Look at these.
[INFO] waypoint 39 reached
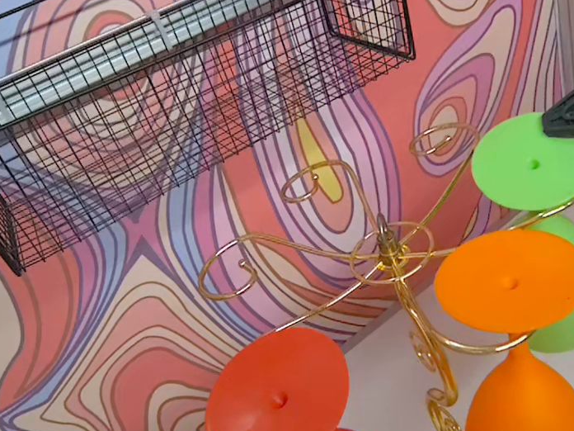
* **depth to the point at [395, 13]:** 67cm.
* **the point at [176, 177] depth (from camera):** 63cm.
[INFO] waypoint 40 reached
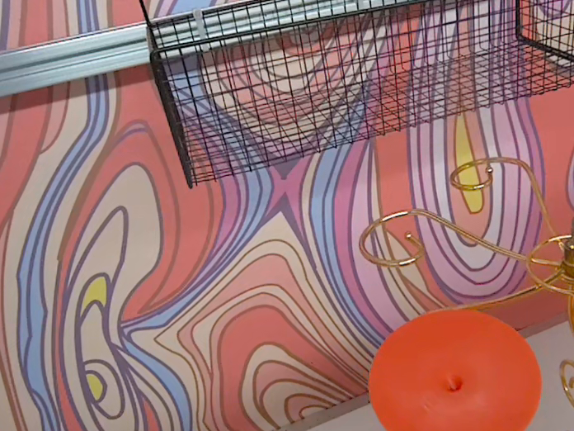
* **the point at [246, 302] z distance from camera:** 65cm.
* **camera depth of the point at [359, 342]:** 71cm.
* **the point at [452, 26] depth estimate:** 59cm.
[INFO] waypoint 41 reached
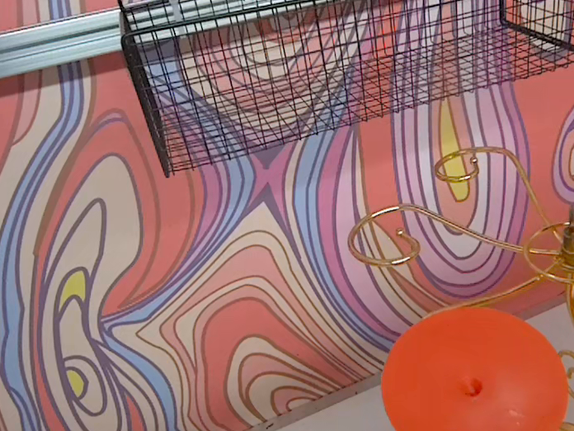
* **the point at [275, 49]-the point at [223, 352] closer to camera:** The point at [275, 49].
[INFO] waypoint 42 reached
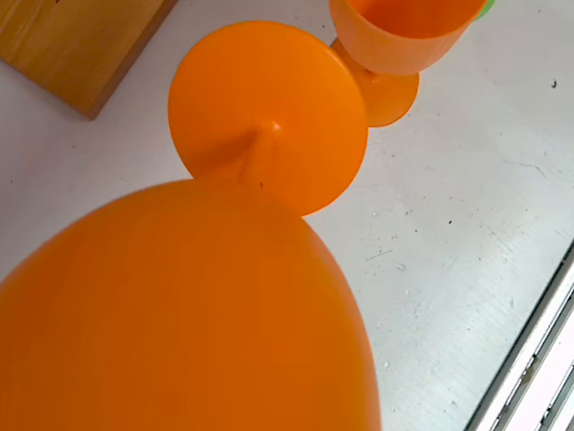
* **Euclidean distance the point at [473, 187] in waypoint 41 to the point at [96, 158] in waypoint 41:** 43cm.
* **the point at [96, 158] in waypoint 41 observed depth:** 56cm.
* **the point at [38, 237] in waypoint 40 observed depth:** 58cm.
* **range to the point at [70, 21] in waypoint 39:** 55cm.
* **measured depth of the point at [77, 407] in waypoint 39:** 65cm.
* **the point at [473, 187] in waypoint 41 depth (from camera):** 68cm.
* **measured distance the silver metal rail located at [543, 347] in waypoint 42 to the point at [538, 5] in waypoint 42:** 26cm.
